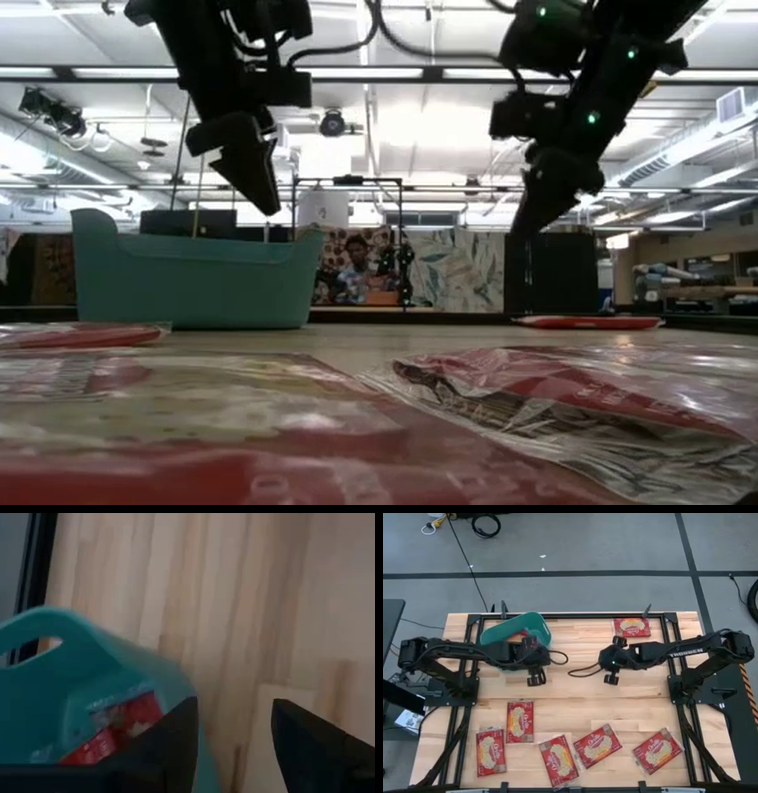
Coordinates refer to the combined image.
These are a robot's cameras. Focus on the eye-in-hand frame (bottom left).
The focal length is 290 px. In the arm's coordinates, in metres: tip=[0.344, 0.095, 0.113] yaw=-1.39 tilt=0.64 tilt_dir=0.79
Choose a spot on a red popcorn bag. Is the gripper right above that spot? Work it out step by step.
Red popcorn bag: at (117, 733)
Where the gripper would land: (289, 711)
Offset right in the image ≈ -0.133 m
Offset up in the image ≈ -0.017 m
Image right, in the arm's axes = (cos(yaw), sin(yaw)) = (cos(-1.39), sin(-1.39)) = (0.180, -0.984)
Image up, in the arm's axes = (-sin(yaw), cos(yaw)) = (0.984, 0.180)
Move = offset right × image right + offset up × image up = -0.133 × (0.180, -0.984) + (-0.017) × (0.984, 0.180) = (-0.041, 0.128) m
New position = tip + move = (0.344, 0.095) + (-0.041, 0.128) = (0.303, 0.223) m
Distance to move = √((-0.041)² + 0.128²) = 0.134 m
Lined up (within 0.02 m)? 0.134 ≥ 0.02, so no
